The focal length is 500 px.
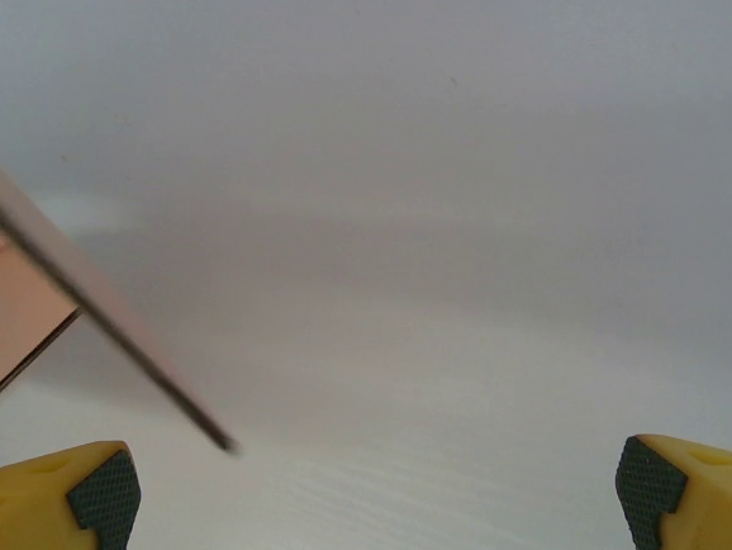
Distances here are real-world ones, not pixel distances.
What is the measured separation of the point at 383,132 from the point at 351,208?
40 millimetres

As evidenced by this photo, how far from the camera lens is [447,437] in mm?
196

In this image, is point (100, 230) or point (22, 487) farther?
point (100, 230)

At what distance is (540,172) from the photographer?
20.8cm

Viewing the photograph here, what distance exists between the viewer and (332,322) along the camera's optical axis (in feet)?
0.740

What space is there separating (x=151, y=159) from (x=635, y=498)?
0.289 m

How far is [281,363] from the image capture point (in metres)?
0.230

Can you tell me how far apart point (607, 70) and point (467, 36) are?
0.066 metres

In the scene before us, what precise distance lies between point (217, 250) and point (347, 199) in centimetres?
7.5

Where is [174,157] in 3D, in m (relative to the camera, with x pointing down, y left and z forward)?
(-0.067, 0.110, 0.284)

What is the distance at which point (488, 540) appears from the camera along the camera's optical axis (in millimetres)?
182

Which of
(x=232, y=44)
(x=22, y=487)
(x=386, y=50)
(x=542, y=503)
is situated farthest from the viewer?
(x=232, y=44)

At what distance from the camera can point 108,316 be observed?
0.274 meters

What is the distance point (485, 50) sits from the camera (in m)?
0.230

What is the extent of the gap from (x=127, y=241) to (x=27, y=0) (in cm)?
24.0

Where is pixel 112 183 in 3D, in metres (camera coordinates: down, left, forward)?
(-0.055, 0.152, 0.298)

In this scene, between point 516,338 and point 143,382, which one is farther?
point 143,382

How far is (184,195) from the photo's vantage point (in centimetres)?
27.5

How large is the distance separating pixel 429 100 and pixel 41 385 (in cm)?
26.2

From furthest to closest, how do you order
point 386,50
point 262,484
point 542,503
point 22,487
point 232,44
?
point 232,44
point 386,50
point 262,484
point 542,503
point 22,487

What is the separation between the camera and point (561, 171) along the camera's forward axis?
20.5cm

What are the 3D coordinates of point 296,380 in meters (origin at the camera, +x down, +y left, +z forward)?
(0.048, 0.031, 0.225)

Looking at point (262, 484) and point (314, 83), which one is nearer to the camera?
point (262, 484)
